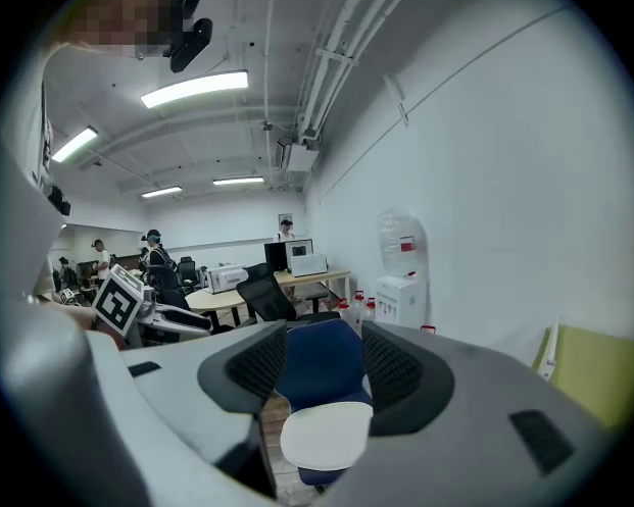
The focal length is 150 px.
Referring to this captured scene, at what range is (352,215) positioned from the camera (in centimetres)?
215.4

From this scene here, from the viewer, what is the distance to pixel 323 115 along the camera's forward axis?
1.603m

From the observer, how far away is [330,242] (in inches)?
128.67

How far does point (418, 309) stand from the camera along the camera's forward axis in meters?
1.026

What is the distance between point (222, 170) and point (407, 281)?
16.711 feet

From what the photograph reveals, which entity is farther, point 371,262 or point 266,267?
point 371,262

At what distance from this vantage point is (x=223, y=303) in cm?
128.6

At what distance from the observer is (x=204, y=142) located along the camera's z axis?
255.1cm

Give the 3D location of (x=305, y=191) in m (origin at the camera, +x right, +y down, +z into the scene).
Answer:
(-0.399, -2.173, 5.146)

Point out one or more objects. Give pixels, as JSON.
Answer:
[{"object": "cushion", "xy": [325, 438]}]

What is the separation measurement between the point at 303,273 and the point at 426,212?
1.658 metres

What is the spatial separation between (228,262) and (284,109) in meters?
4.964

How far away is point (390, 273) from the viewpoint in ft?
3.765

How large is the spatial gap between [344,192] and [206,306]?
231.9 centimetres

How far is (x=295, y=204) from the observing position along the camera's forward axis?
5.611 metres

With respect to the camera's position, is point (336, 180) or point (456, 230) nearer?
point (456, 230)

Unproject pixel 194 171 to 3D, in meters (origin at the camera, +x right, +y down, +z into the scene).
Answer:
(-3.606, -2.359, 3.520)

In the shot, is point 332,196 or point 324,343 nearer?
point 324,343
